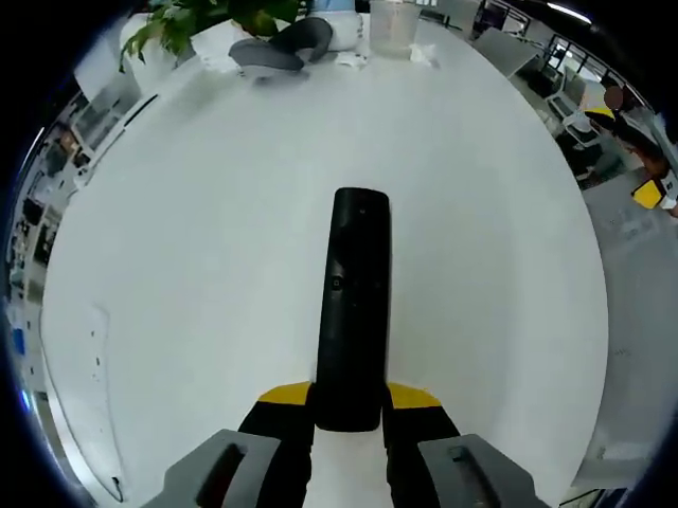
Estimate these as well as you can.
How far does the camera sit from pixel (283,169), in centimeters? approx. 16.5 cm
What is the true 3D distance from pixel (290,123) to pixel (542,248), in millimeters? approx. 273 mm
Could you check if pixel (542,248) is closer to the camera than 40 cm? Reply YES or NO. YES
